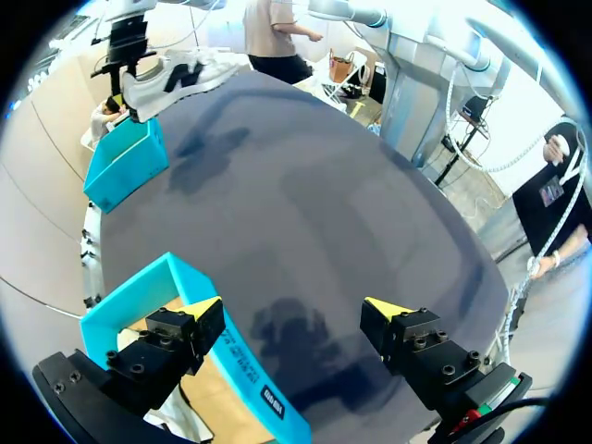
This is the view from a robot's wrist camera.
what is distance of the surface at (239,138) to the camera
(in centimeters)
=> approx. 56.6 centimetres
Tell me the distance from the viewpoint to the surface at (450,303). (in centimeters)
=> approx. 31.8 centimetres
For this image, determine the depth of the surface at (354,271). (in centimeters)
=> approx. 36.8 centimetres
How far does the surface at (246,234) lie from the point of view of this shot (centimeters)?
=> approx. 40.8 centimetres
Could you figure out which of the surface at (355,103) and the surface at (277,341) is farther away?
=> the surface at (355,103)
